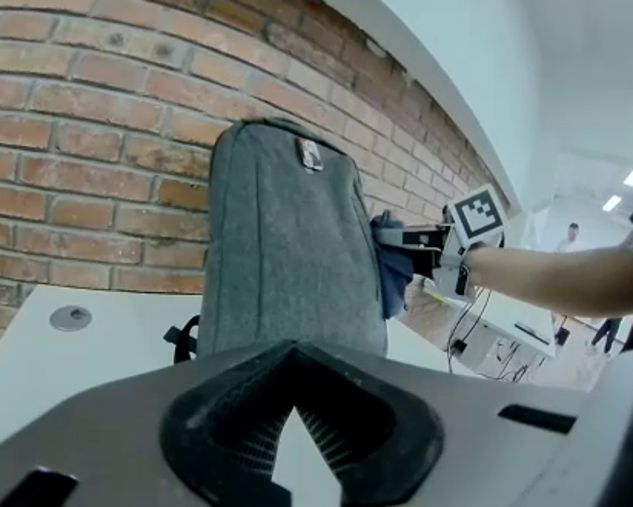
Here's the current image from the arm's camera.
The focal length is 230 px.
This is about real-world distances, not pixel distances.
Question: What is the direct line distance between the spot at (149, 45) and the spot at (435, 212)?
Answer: Best guess: 102cm.

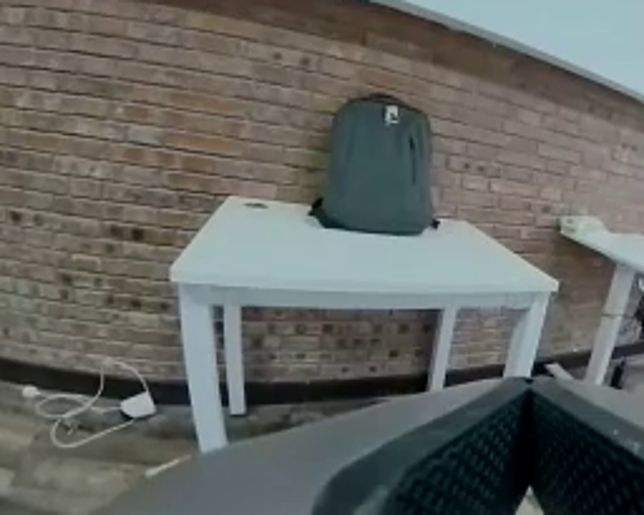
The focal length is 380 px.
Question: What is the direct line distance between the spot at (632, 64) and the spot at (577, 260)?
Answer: Best guess: 90cm.

